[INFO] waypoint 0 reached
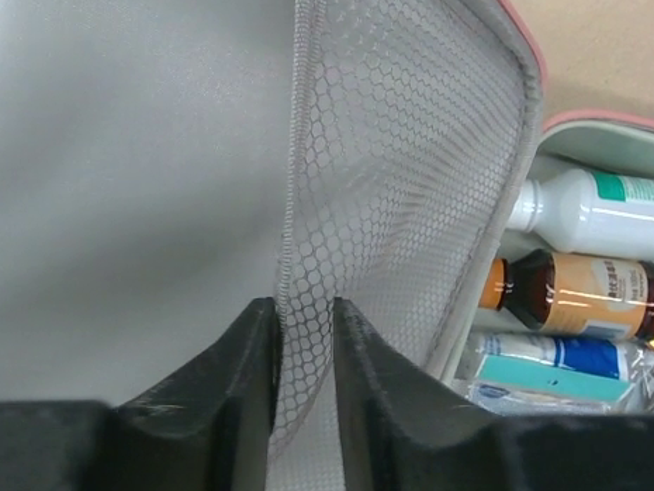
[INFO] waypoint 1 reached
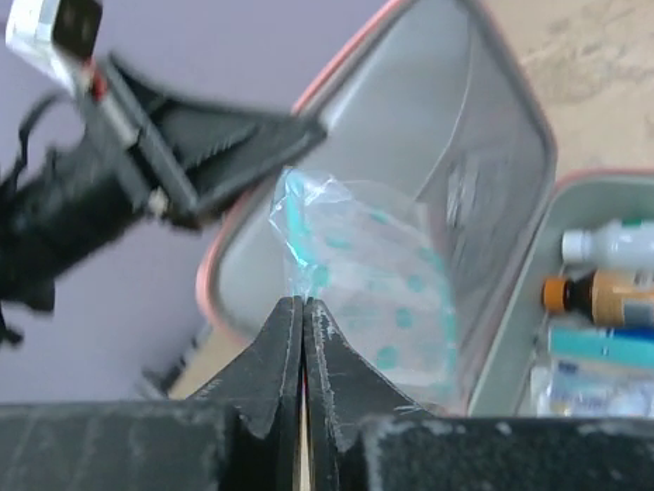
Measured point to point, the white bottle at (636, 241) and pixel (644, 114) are 178mm apart.
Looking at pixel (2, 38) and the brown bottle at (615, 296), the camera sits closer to the brown bottle at (615, 296).
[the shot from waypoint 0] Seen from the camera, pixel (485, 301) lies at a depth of 305mm.
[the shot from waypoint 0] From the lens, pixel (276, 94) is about 137mm away.
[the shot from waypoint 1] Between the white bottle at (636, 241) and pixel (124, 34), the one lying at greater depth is pixel (124, 34).
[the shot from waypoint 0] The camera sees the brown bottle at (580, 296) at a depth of 289mm.
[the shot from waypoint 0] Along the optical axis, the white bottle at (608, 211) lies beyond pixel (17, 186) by 187mm.
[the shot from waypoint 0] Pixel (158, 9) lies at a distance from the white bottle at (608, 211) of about 256mm.
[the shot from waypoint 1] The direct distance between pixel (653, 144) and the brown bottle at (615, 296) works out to 189mm.
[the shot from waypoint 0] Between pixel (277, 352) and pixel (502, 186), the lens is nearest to pixel (277, 352).
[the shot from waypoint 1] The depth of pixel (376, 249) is 150mm.
